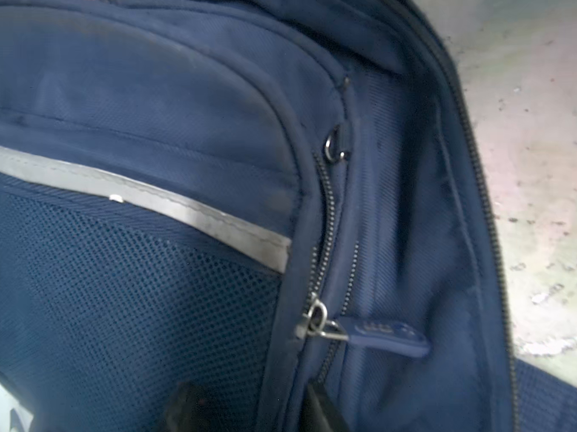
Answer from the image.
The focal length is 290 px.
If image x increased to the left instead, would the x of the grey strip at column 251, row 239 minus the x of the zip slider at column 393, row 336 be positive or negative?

positive

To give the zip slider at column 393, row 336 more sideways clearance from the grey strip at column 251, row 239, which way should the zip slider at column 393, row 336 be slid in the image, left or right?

right

